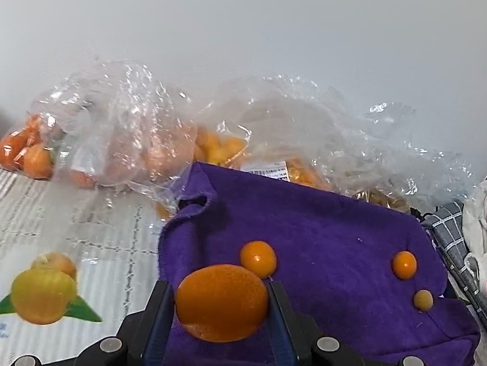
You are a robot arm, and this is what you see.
Input: If the image were flipped top to bottom before planning, on which side, left or right, would the small brownish fruit located at <423, 299> appear?
Output: Right
Input: Stitching this image onto the left end of a panorama, would the small brownish fruit located at <423, 299> sit nearer the stitch line than the far edge?
Output: Yes
Input: A rope from the camera is just long enough to reach the small brownish fruit located at <423, 299>. Would it reach the orange tangerine located at <222, 302> too?
Output: Yes
Input: In the OpenGL convention, where the camera looks down the negative z axis, which object has the more negative z value, the orange tangerine located at <222, 302> or the small brownish fruit located at <423, 299>?
Output: The small brownish fruit
